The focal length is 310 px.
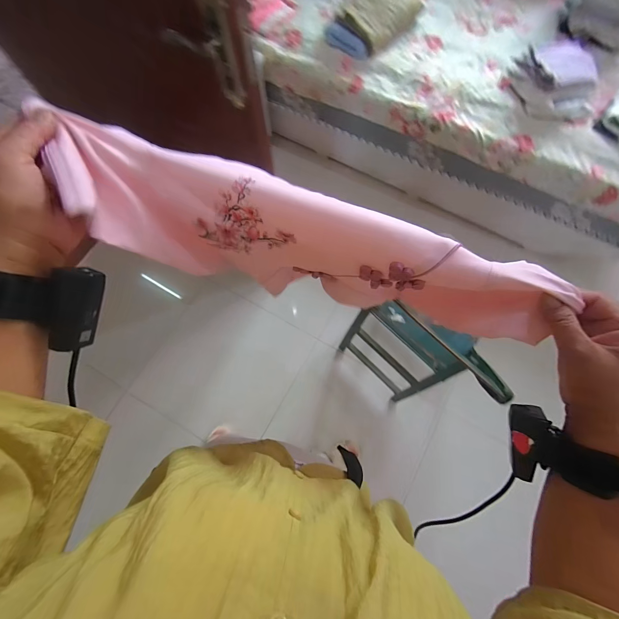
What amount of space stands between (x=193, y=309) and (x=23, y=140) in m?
1.220

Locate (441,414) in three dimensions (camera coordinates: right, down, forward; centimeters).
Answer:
(50.2, 40.1, 119.2)

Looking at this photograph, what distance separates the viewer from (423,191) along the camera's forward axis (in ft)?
4.923

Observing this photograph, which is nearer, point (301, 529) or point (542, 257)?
point (301, 529)

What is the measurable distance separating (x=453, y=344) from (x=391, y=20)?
1.231 m

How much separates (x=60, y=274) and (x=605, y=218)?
1.628 m

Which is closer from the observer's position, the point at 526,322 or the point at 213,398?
the point at 526,322

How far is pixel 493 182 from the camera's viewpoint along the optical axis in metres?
1.256

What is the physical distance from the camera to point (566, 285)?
0.937ft

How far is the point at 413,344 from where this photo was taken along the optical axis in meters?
0.990

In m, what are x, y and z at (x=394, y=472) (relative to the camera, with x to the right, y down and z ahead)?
(0.324, 0.625, 1.198)

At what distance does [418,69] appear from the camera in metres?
1.225

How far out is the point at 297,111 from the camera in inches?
55.16

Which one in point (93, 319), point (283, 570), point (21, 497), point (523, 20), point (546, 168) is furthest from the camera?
point (523, 20)

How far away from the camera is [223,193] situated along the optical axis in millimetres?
308

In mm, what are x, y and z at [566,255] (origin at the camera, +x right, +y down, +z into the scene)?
(1142, -238, 1387)

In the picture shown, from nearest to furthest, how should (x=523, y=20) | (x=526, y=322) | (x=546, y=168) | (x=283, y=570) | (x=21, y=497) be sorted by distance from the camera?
(x=283, y=570) < (x=21, y=497) < (x=526, y=322) < (x=546, y=168) < (x=523, y=20)

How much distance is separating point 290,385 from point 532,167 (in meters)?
1.252

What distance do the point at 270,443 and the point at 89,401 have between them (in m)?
1.081

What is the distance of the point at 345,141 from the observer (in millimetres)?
1442

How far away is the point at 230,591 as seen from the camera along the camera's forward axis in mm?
166

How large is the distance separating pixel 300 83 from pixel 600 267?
4.872 feet

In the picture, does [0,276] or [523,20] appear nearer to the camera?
[0,276]
